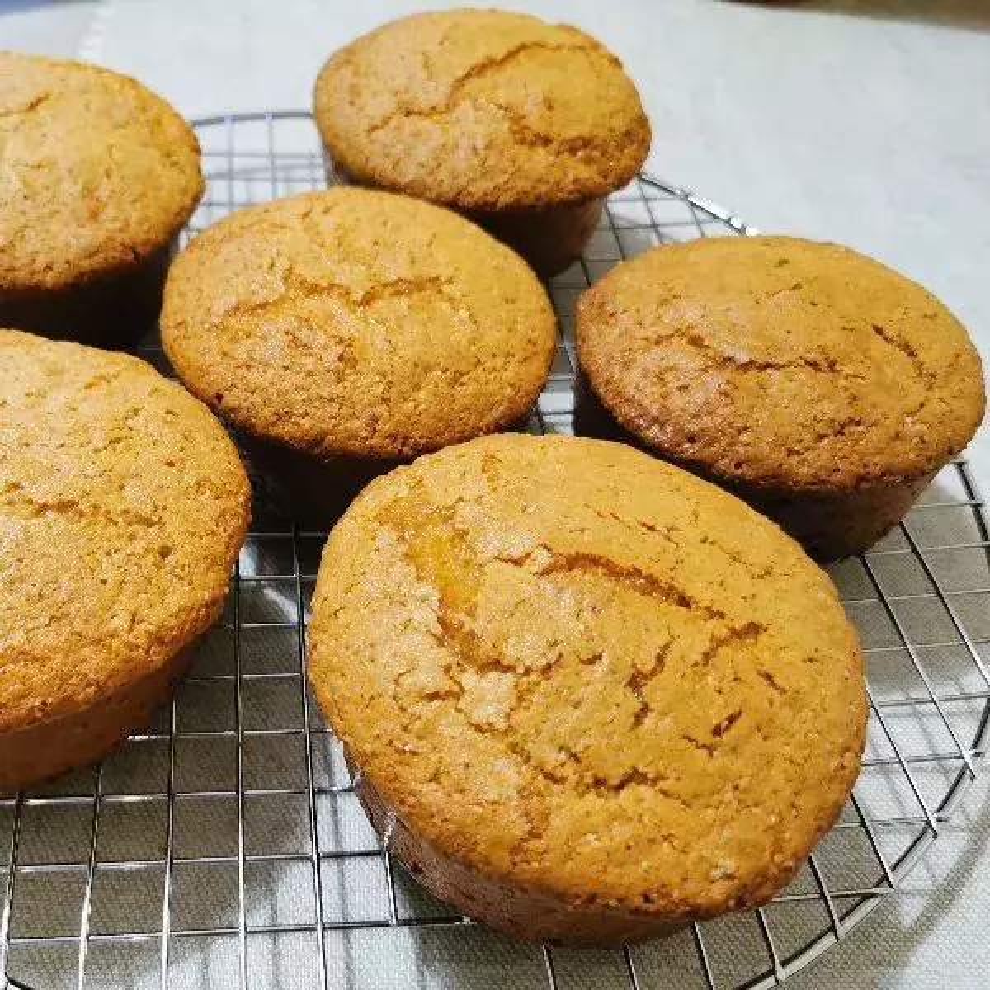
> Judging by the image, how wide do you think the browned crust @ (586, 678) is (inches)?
around 3.4 inches
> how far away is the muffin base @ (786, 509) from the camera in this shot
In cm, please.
around 28.7 centimetres
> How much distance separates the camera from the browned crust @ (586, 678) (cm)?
around 23.0 centimetres
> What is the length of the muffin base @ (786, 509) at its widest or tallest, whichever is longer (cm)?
around 6.3 centimetres
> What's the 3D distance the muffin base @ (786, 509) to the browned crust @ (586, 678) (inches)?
around 2.9 inches
